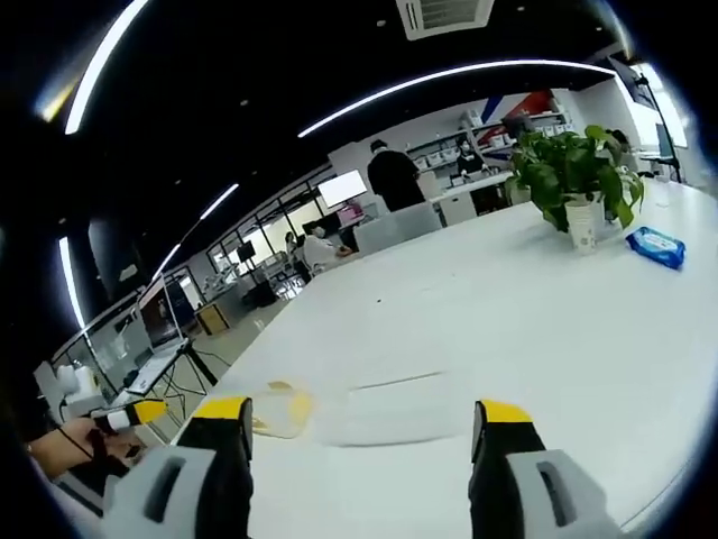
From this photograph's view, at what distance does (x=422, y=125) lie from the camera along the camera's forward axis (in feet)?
12.989

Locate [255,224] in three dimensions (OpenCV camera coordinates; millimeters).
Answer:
(-2695, -1646, 5441)

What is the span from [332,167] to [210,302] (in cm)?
410.5

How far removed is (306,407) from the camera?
1.171ft

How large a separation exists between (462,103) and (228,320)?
689.1 cm

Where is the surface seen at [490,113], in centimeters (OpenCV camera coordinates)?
(280.7, -377.3, 346.4)

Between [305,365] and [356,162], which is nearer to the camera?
[305,365]

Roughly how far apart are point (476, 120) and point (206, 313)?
711.7 centimetres

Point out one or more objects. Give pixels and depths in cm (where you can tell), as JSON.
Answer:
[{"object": "potted plant", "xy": [570, 189]}, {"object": "blue packet", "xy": [657, 247]}, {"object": "container", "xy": [397, 412], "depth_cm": 27.7}, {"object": "yellow latch", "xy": [297, 405], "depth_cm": 36.8}]

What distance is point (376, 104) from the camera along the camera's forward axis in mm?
3453

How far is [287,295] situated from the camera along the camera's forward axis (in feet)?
15.306

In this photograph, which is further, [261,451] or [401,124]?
[401,124]

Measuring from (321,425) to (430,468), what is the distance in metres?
0.182

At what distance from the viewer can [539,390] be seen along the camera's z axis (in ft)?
0.641

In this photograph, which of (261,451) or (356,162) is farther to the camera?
(356,162)

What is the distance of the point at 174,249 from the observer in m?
4.378

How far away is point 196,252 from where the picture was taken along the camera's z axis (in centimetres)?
524.0

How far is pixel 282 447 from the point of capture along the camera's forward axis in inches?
11.16
